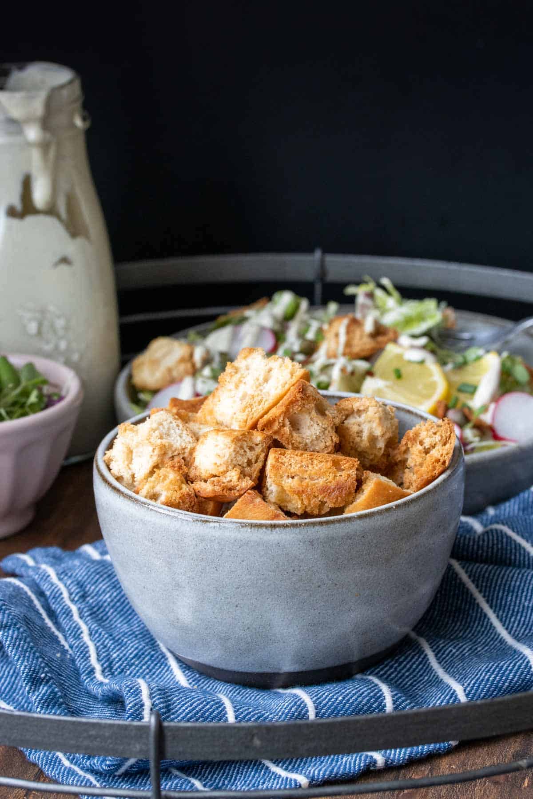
1. Could you check which is nearer to the camera, the grey ceramic bowl seen at (283,576) or the lemon wedge seen at (407,379)?
grey ceramic bowl
2. Distance, the grey ceramic bowl seen at (283,576) to the point at (236,476)? (in cm) Just the number.
3.8
3. Depth of the pile of croutons from the viewer? (in cm) Just the number.
51.0
4. How far does the sliced radish seen at (173,391) lie from the point of view of this shot? (in cm) Just the number.
73.2
5. which is nearer, the shredded lettuce seen at (400,307) or the toasted bread cube seen at (249,389)
toasted bread cube
6. How far off is the point at (262,684) from whoever took this picture? (in cm) Just the number.
52.4
7. Please tell me the depth of the point at (8,535) as seen from the camera. (in cm) Just the number.
66.8
